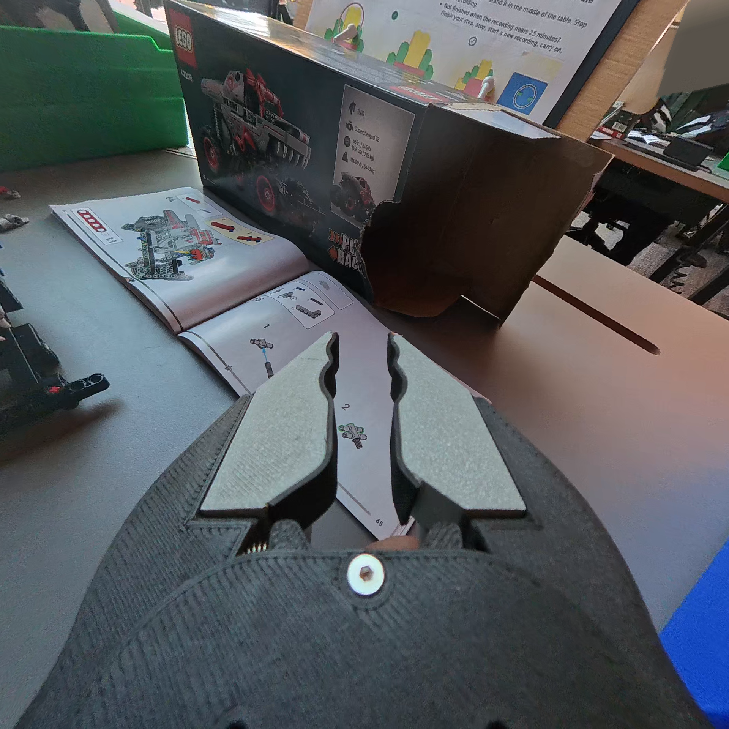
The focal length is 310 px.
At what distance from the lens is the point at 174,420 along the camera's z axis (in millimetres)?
176

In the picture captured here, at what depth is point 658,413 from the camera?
253 millimetres

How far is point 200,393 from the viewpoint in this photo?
7.44 inches

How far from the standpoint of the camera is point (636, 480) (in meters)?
0.208

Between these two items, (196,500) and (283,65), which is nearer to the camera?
(196,500)

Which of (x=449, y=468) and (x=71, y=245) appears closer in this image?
(x=449, y=468)

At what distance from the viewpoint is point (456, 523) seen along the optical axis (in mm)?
64

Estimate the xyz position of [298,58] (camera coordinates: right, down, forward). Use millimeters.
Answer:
(-43, -197, 197)

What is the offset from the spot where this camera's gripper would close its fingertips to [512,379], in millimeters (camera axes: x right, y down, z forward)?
(120, 26, 94)

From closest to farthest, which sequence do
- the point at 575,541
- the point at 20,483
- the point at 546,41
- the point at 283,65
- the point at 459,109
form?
the point at 575,541 → the point at 20,483 → the point at 459,109 → the point at 283,65 → the point at 546,41

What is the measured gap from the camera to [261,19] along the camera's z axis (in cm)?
27.4

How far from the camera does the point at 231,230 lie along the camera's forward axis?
0.975 ft

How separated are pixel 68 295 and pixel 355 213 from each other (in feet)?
0.704

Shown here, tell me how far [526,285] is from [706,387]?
0.708 ft

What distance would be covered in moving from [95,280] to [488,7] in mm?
388

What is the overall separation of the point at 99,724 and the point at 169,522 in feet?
0.092

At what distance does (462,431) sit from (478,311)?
0.241 m

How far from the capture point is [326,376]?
104 millimetres

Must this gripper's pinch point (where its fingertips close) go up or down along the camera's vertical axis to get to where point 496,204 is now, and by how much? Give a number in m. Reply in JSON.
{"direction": "up", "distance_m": 0.113}

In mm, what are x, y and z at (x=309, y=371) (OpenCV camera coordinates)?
(-19, 2, 105)

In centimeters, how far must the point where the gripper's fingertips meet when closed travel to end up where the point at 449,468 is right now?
9.1

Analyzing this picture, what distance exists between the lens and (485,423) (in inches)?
3.34

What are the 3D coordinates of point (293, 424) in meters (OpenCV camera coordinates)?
(-0.019, 0.016, 0.084)

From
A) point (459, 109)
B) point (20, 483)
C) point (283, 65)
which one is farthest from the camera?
point (283, 65)

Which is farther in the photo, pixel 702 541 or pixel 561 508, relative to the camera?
pixel 702 541

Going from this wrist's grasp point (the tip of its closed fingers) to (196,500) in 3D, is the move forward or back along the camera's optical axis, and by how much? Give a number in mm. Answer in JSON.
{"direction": "back", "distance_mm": 88}

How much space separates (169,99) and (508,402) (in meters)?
0.503
